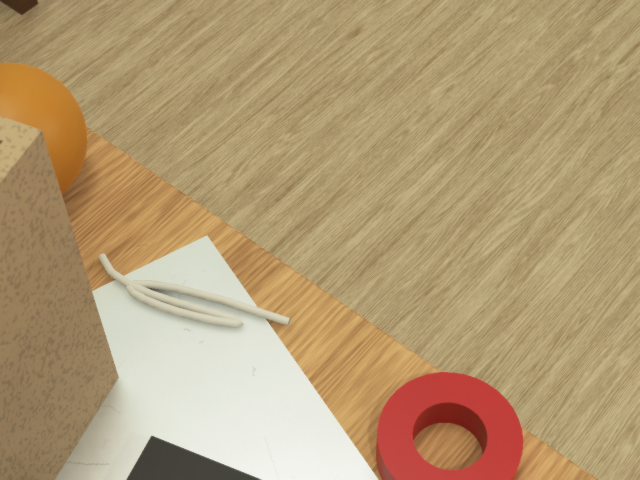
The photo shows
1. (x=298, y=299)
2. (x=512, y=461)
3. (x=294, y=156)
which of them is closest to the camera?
(x=512, y=461)

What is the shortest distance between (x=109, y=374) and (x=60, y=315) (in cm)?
7.3

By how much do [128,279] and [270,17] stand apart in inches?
56.96

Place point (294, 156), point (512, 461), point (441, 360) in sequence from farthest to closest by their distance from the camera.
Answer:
point (294, 156), point (441, 360), point (512, 461)

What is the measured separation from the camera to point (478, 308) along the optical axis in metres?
1.577

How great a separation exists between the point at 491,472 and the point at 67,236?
0.199m

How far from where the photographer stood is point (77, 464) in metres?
0.494

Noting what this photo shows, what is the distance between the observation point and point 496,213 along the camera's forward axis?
1677 millimetres

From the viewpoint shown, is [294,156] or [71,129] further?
[294,156]

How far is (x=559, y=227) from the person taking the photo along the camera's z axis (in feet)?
5.448

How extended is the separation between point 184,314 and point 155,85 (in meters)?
1.355

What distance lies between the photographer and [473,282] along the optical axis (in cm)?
160.4

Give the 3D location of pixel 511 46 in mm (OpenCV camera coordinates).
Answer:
(323, -326, 1889)

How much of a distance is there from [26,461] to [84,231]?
0.487 feet

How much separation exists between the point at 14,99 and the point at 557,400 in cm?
109.8

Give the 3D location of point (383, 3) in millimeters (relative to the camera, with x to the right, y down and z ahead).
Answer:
(111, -412, 1956)

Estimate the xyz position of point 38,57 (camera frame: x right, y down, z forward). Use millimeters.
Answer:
(-473, -307, 1885)

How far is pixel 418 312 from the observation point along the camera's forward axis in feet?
5.165

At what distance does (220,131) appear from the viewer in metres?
1.781

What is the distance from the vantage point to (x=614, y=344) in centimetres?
154.0

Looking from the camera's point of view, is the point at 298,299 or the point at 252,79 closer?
the point at 298,299

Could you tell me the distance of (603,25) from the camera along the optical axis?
1.917 metres
